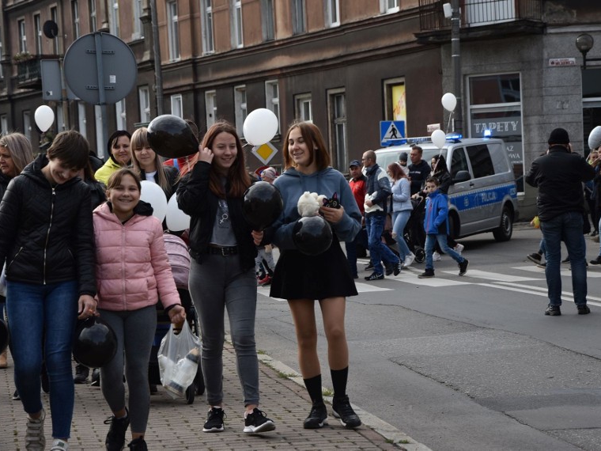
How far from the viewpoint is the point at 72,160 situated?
588cm

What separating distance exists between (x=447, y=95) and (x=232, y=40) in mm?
14539

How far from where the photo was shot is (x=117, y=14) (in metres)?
45.9

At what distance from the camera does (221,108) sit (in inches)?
1526

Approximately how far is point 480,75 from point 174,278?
21.9m

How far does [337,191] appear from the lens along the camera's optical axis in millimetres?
6654

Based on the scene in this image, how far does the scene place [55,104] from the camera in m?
51.3

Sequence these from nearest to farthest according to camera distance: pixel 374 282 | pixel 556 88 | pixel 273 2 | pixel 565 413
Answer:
pixel 565 413, pixel 374 282, pixel 556 88, pixel 273 2

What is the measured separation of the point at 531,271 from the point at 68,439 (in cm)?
1125

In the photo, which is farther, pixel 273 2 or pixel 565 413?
pixel 273 2

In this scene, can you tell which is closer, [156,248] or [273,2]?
[156,248]

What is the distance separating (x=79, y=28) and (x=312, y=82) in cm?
1877

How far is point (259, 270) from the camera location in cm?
1704

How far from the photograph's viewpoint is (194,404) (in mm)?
7540

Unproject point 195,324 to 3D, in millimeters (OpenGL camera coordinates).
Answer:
(-773, -726, -8244)

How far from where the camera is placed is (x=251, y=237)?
6.51 meters

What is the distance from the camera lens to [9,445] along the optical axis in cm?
626

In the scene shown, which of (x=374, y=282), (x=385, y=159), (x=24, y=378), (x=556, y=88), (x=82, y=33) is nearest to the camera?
(x=24, y=378)

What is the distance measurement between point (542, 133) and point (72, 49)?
19188 millimetres

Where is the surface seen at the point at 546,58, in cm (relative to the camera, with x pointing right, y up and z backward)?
(600, 407, -2720)

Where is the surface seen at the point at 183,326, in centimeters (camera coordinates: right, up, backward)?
(-73, -63, -697)

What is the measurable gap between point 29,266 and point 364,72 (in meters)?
26.1

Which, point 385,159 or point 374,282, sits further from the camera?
point 385,159
